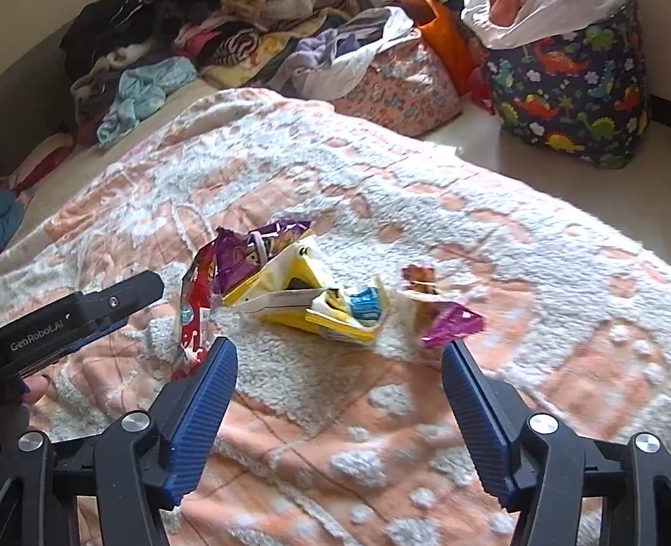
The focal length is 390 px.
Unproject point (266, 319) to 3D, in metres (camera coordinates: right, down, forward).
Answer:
(-0.045, 0.030, 0.250)

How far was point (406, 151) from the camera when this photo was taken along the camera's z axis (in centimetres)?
33.7

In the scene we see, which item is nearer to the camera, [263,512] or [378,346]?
[263,512]

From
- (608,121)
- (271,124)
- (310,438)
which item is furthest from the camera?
(608,121)

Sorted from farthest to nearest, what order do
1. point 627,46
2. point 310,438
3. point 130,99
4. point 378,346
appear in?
point 130,99
point 627,46
point 378,346
point 310,438

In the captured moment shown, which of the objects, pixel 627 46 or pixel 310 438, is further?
pixel 627 46

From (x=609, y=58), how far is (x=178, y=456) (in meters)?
1.034

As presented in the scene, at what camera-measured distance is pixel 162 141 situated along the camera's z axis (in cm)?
60.0

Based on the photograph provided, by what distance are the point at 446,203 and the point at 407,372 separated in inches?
5.11

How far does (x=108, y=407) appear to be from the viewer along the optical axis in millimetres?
228

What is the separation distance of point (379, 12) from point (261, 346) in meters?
1.381

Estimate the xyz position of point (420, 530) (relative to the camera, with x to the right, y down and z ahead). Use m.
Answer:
(0.035, 0.111, 0.136)

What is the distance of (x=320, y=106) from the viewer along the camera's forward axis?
52.6 centimetres

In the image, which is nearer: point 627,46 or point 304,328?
point 304,328

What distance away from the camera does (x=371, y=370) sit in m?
0.198

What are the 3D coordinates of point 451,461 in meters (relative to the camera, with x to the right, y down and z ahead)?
(0.051, 0.085, 0.152)

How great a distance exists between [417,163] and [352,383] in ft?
0.658

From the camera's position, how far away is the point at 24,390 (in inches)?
5.73

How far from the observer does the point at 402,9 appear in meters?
1.190

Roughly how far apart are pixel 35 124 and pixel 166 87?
43.35 inches

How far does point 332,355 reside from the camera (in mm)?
214

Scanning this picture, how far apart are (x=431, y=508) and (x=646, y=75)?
122.3 cm

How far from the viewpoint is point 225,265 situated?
0.870 feet
